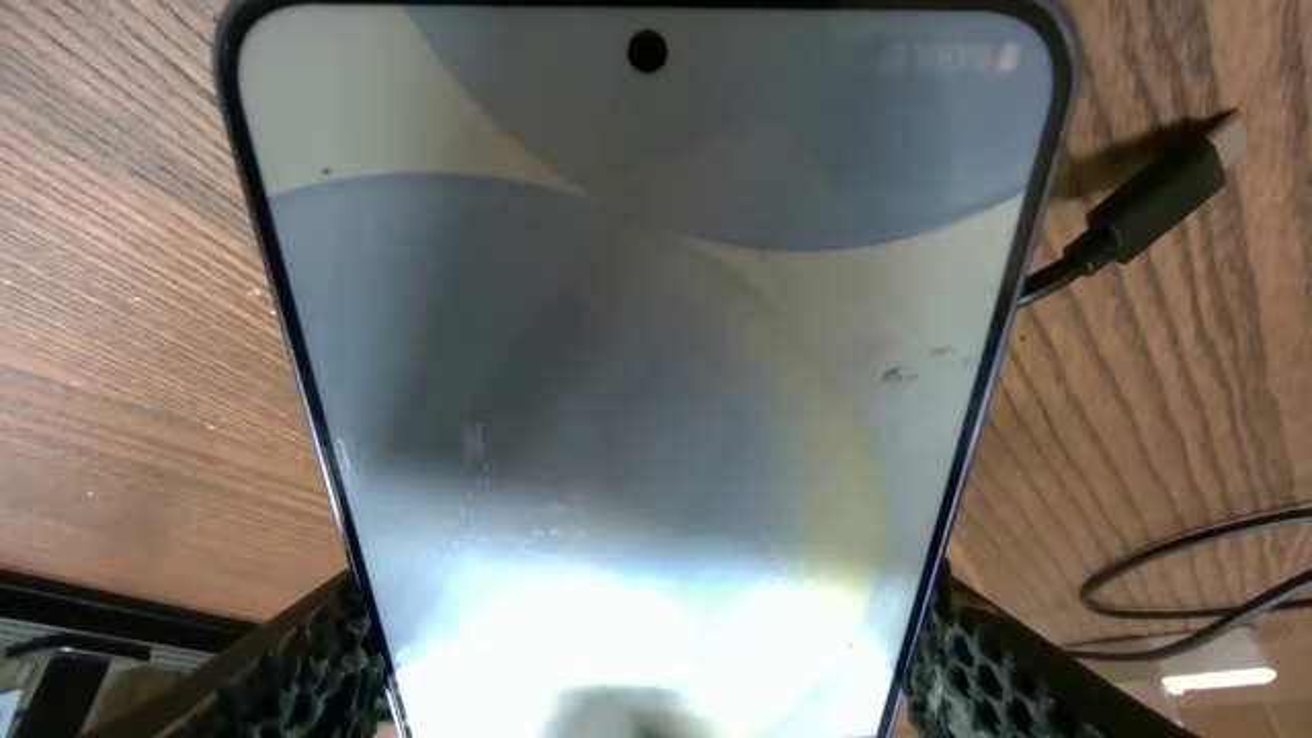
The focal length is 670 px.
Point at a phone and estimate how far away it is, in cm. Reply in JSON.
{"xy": [648, 226], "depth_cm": 6.4}
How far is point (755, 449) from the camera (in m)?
0.075
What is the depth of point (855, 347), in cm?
6.9
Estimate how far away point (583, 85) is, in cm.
5.8
